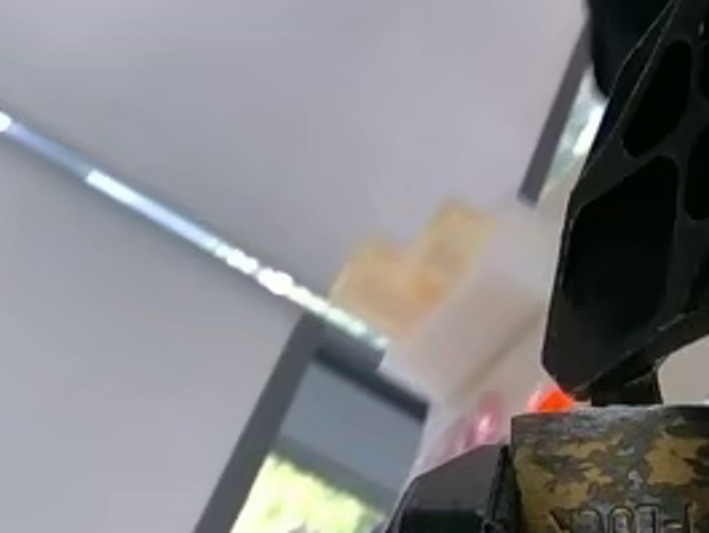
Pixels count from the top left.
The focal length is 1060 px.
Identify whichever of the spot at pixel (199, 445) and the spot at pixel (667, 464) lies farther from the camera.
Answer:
The spot at pixel (199, 445)
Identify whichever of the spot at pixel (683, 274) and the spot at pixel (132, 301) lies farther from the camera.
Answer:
The spot at pixel (132, 301)
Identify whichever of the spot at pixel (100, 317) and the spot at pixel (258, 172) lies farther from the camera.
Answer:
The spot at pixel (258, 172)
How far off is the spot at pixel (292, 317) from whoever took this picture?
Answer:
About 1016 millimetres
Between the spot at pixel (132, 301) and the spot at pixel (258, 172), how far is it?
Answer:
About 200 millimetres
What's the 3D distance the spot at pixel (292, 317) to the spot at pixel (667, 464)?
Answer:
About 926 millimetres
